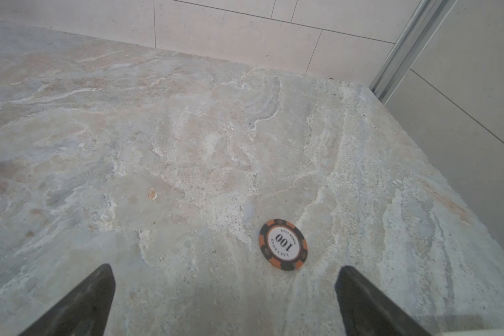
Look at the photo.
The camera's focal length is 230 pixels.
Relative to the gripper, the poker chip is on the right.
The gripper's remaining advance to be level with the poker chip is 2.8 in.
